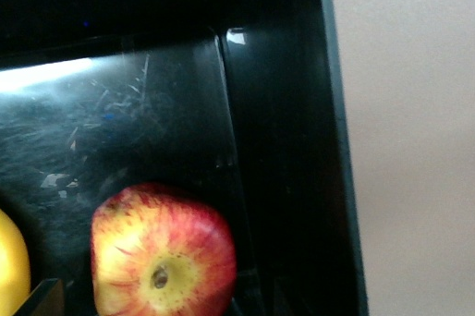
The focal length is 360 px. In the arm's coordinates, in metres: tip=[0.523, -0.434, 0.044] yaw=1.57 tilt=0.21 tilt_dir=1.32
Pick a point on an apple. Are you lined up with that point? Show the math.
Apple: at (163, 245)
Where the gripper would land: (170, 285)
Offset right in the image ≈ -0.004 m
Offset up in the image ≈ 0.023 m
Image right, in the arm's axes = (cos(yaw), sin(yaw)) = (cos(1.57), sin(1.57)) = (0.001, 1.000)
Image up, in the arm's axes = (-sin(yaw), cos(yaw)) = (-1.000, 0.001)
Move = offset right × image right + offset up × image up = -0.004 × (0.001, 1.000) + 0.023 × (-1.000, 0.001) = (-0.023, -0.004) m
Goal = tip + move = (0.523, -0.434) + (-0.023, -0.004) = (0.500, -0.438) m
Length of the move = √((-0.023)² + (-0.004)²) = 0.023 m
Lined up (within 0.02 m)? 0.023 ≥ 0.02, so no
